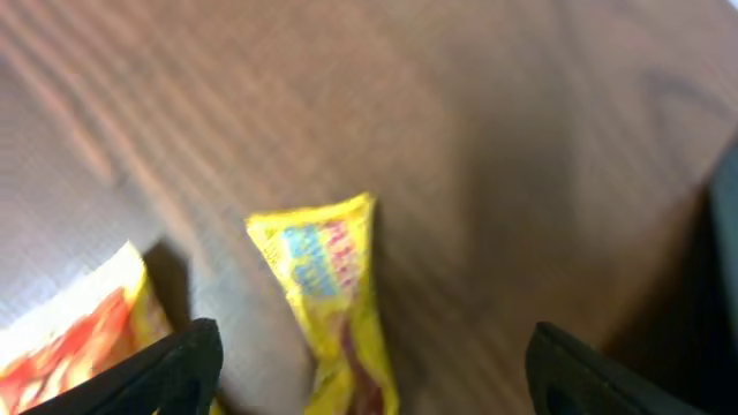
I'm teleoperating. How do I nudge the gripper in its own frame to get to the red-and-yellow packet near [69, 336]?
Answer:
left: 9.9 cm, down: 2.0 cm and forward: 2.1 cm
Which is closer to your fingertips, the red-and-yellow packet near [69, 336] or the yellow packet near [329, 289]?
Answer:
yellow packet
